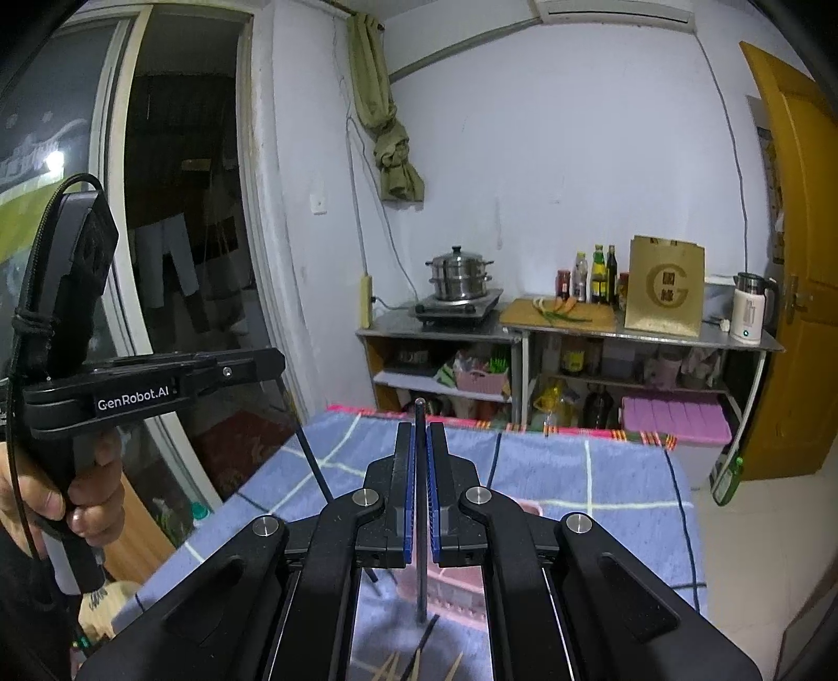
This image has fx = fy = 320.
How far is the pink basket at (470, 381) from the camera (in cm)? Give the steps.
Real span ≈ 21.6 cm
Edges: (456, 383), (507, 382)
Span in pixels = √((507 - 456)² + (383 - 382)²) = 51 px
Distance = focal length × real span / span in pixels = 320 × 21.6 / 51 = 135.5 cm
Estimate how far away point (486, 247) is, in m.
1.53
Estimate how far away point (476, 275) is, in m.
1.32
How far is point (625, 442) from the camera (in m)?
0.48
